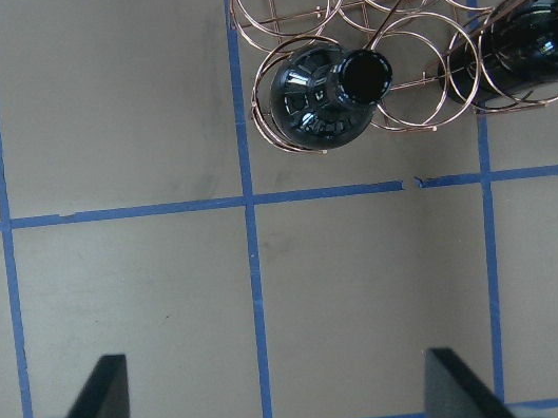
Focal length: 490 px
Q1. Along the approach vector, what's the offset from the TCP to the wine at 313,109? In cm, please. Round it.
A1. Looks like 15 cm.

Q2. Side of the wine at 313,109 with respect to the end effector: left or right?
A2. From what I can see, right.

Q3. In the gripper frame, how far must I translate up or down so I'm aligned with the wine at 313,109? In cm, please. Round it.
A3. It's 9 cm up.

